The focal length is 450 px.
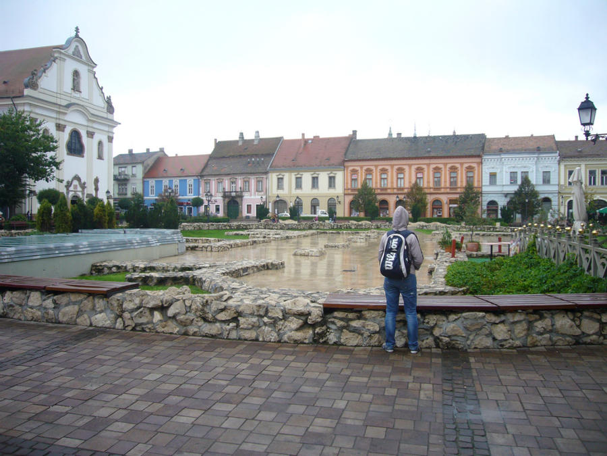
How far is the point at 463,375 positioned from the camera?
4551 millimetres

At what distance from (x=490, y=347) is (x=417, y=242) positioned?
1523 millimetres

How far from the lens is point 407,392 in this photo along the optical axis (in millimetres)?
4152

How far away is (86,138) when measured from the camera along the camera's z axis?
48750 mm

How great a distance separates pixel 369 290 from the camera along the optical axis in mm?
8219

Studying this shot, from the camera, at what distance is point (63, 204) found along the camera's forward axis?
22219mm

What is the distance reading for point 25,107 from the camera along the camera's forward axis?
41469mm

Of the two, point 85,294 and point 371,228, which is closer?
point 85,294

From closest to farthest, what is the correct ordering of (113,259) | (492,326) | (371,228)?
(492,326) < (113,259) < (371,228)

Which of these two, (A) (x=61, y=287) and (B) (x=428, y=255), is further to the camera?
(B) (x=428, y=255)

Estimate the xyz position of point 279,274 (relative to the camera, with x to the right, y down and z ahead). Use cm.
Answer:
(-67, 130, 1254)

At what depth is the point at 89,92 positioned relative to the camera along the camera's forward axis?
49531 mm

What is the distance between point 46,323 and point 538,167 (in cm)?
5743

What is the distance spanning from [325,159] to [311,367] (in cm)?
5750

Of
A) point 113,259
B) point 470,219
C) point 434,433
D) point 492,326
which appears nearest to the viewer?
point 434,433

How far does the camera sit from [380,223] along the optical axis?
4572 centimetres

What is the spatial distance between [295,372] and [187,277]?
6.27 m

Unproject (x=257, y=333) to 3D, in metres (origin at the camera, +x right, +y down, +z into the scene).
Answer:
(-0.59, 1.37, 5.86)

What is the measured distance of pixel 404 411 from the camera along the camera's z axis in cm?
379

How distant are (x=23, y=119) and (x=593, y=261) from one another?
104 feet

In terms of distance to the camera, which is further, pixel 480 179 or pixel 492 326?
pixel 480 179

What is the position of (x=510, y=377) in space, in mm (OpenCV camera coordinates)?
(2057, 1483, 4465)

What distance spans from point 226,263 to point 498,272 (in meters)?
7.13
